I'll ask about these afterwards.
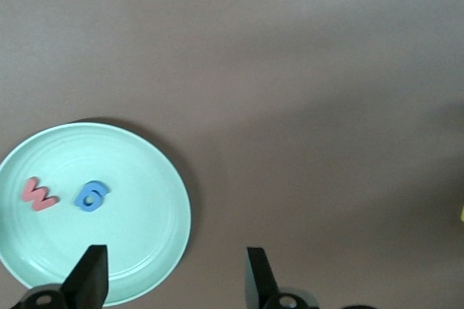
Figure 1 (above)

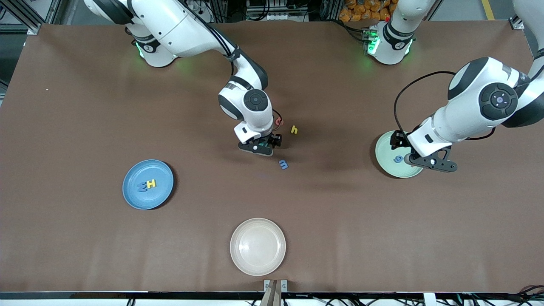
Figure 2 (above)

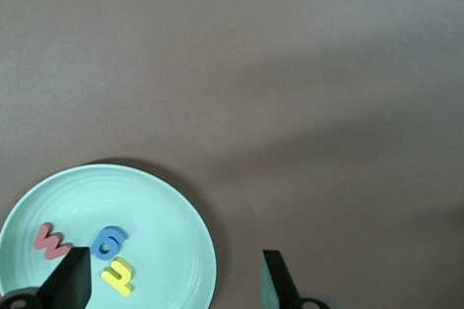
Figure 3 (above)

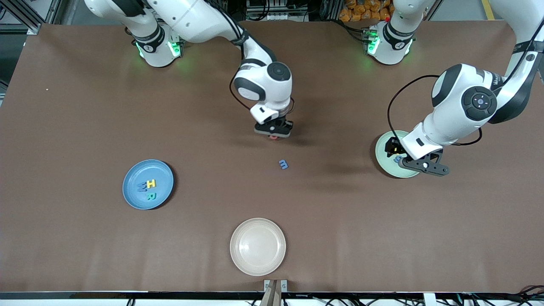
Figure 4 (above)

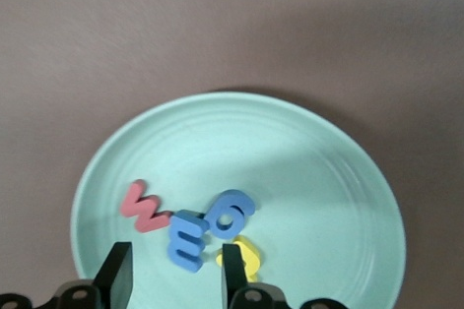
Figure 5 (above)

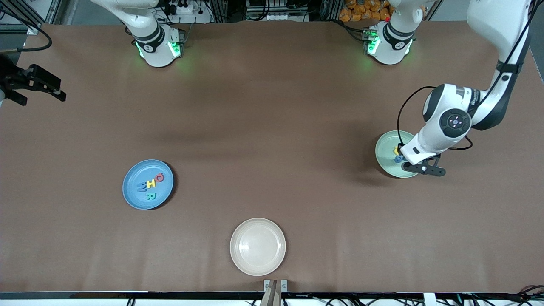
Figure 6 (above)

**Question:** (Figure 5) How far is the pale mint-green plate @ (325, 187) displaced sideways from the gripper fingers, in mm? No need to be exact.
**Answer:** 86 right

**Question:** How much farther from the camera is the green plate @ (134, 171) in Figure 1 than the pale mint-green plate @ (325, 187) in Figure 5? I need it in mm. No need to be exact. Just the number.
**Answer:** 161

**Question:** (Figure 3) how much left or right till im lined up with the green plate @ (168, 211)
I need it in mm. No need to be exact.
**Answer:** 19 left

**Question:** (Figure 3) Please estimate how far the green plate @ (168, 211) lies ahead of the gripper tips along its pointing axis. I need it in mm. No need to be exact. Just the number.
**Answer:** 192

